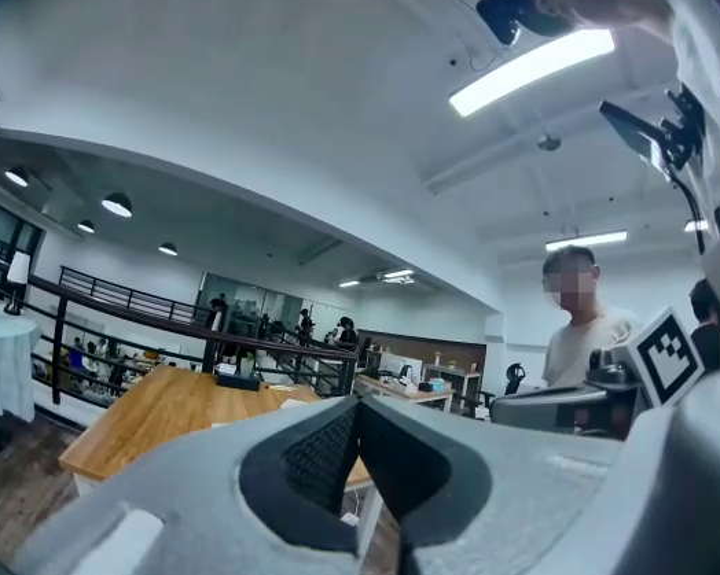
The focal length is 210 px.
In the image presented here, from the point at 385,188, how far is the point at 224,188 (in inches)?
69.28

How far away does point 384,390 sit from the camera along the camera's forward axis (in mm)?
1908

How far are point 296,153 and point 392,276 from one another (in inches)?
158.78

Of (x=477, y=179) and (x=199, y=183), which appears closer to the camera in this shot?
(x=199, y=183)

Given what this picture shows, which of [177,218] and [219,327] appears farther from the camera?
[219,327]

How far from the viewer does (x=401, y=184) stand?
2.598 metres

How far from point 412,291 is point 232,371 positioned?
580.9 cm

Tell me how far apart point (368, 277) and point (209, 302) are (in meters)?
4.730

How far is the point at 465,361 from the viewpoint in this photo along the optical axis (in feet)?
15.138

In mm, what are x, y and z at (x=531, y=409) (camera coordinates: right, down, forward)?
(150, 106, 135)

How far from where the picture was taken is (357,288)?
23.472 feet

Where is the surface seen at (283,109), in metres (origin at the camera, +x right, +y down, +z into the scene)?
(-0.791, -1.880, 1.739)

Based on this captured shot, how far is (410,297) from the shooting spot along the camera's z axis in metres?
6.404

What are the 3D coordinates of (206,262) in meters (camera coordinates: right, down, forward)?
(-4.235, -0.719, 5.015)

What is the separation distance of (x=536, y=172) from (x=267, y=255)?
21.091 ft

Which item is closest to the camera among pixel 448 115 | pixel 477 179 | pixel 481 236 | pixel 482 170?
pixel 448 115

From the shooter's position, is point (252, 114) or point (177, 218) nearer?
point (252, 114)

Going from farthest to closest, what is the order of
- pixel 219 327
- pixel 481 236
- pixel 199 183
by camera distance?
1. pixel 219 327
2. pixel 481 236
3. pixel 199 183

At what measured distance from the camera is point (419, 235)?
8.801ft

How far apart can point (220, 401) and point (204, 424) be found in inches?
9.75

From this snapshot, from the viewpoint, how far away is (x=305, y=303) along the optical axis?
655.4cm

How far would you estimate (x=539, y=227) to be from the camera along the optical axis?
285.2 centimetres

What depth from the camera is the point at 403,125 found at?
2.191m
